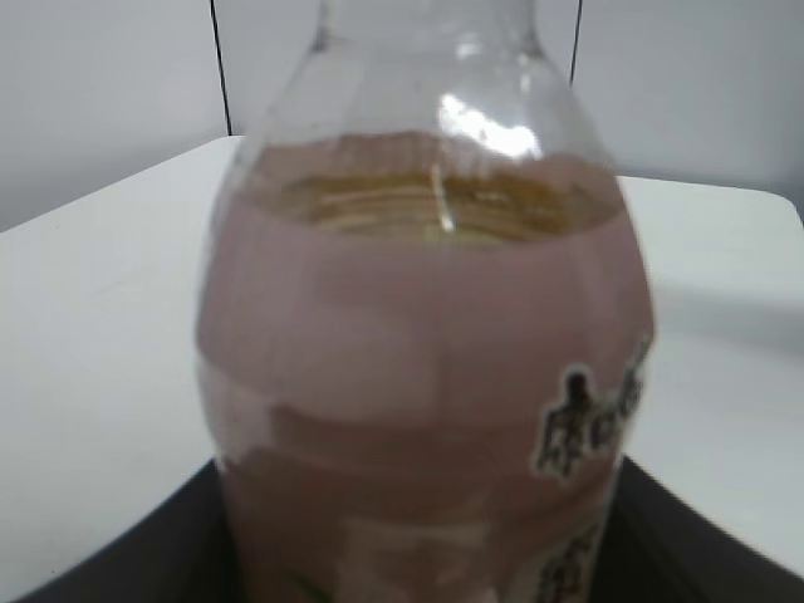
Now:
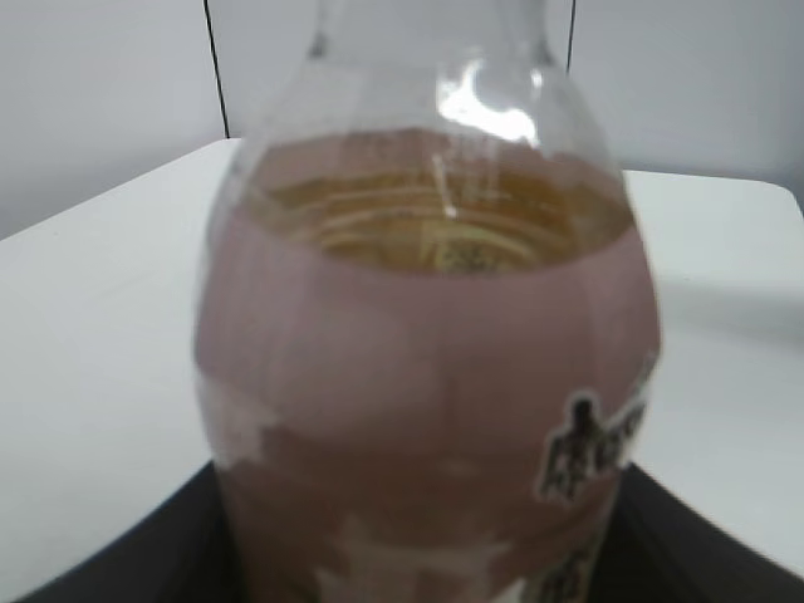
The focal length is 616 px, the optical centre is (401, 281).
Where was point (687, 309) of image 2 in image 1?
[686, 317]
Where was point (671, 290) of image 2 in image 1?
[670, 296]
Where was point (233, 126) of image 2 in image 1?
[235, 123]
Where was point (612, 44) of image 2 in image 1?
[616, 51]
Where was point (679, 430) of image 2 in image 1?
[676, 436]
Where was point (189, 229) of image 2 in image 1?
[189, 225]
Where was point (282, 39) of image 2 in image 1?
[286, 38]
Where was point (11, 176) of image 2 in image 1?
[12, 168]
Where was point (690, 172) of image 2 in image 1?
[690, 181]
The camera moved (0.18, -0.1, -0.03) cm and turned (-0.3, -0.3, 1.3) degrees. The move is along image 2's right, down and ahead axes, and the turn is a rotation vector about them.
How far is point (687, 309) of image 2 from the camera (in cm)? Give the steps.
Same point in image 1: (686, 317)
Lens distortion: small
With the camera's turn undone = (686, 317) rotated by (0.3, 0.3, -1.3) degrees = (691, 307)
Shift in x = 691 - 687 = 4 px, too small to triangulate
Depth ≈ 31.9 cm
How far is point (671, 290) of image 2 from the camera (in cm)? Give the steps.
Same point in image 1: (670, 296)
Lens distortion: small
With the camera's turn undone = (670, 296) rotated by (0.3, 0.3, -1.3) degrees = (674, 287)
Shift in x = 674 - 671 = 3 px, too small to triangulate
Depth ≈ 33.6 cm
